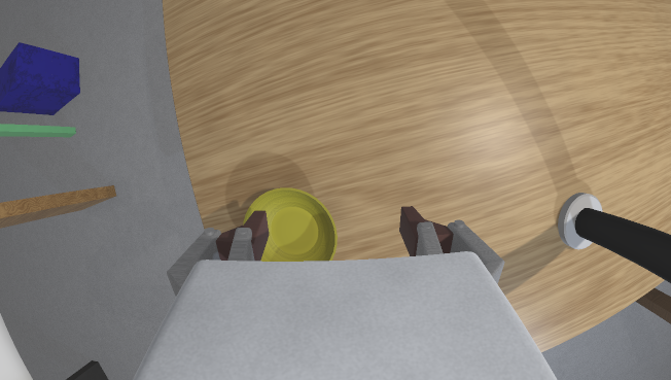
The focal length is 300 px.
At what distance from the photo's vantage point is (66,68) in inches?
43.30

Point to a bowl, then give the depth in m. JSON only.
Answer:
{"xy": [295, 227], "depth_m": 0.424}

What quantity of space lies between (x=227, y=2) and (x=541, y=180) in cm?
56.6

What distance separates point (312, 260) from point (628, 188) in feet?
1.854

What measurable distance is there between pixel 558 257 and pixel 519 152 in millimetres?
190

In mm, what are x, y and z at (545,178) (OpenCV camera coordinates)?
(317, -14, 375)

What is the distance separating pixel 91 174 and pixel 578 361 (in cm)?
284.8

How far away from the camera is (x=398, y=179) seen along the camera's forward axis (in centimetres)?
40.3

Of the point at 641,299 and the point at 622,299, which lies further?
the point at 641,299

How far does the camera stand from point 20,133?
86.7cm

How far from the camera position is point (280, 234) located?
0.428 meters

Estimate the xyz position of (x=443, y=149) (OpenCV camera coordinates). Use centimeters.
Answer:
(14.7, -5.4, 39.1)

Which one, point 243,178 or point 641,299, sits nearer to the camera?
point 243,178

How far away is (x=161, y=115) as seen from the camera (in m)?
1.162

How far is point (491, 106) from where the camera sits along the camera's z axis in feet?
1.230

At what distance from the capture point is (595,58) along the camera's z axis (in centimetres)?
33.7

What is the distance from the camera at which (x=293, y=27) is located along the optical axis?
15.51 inches
